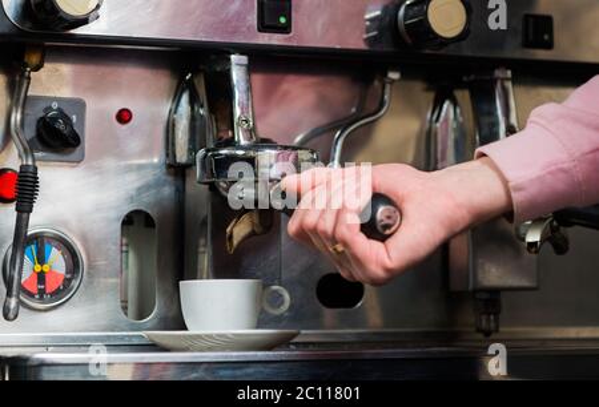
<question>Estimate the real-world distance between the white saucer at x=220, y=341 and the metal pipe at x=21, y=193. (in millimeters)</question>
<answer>Around 197 mm.</answer>
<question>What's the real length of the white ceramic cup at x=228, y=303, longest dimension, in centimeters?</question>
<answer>Around 8.4 cm.</answer>
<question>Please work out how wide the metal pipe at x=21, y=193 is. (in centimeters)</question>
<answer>Around 1.2 cm.</answer>
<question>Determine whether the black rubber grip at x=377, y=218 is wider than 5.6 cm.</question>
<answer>Nope.</answer>
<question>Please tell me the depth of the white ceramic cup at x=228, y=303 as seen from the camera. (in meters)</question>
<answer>Around 1.379 m.</answer>
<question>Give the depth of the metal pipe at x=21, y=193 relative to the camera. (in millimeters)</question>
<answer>Around 1364 mm.</answer>
